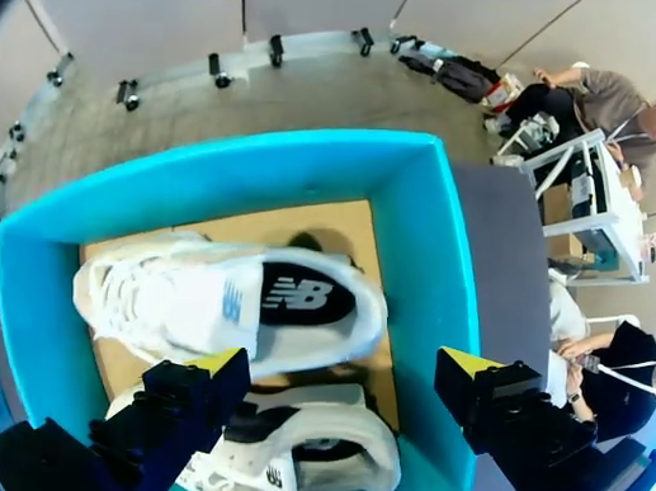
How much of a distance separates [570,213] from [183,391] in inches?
46.90

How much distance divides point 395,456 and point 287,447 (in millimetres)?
84

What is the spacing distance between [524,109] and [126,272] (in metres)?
1.738

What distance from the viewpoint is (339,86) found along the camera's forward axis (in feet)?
3.825

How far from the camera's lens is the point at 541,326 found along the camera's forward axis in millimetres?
328

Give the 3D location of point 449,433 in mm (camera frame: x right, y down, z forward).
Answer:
(97, 153, 161)

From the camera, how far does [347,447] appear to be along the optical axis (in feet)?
0.663

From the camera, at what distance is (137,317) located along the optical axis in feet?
0.484

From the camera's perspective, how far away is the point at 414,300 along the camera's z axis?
8.34 inches

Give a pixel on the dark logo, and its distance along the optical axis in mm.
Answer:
(297, 294), 219 mm

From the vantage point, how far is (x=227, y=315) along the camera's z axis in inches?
6.04

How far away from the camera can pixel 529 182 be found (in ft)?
1.158

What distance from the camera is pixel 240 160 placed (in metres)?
0.147

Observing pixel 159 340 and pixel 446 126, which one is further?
pixel 446 126

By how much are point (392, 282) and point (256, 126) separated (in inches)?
41.39

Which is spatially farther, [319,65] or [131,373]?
[319,65]

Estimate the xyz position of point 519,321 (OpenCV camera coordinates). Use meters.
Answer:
(0.290, 0.115, 0.319)

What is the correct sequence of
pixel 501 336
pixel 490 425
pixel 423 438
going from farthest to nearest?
pixel 501 336, pixel 423 438, pixel 490 425
